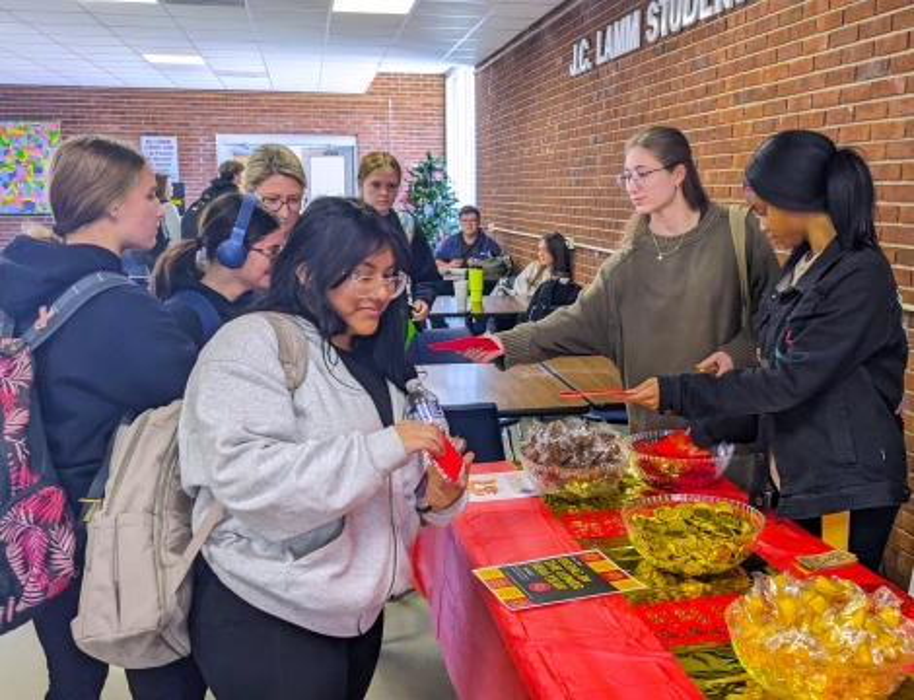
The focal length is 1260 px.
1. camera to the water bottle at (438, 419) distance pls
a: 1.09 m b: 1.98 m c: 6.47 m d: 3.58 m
b
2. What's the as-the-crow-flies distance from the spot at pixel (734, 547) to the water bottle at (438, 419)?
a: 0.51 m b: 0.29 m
a
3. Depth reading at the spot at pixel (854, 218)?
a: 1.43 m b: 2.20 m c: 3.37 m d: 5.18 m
b
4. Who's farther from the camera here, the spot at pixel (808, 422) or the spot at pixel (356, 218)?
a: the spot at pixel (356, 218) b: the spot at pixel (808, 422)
b
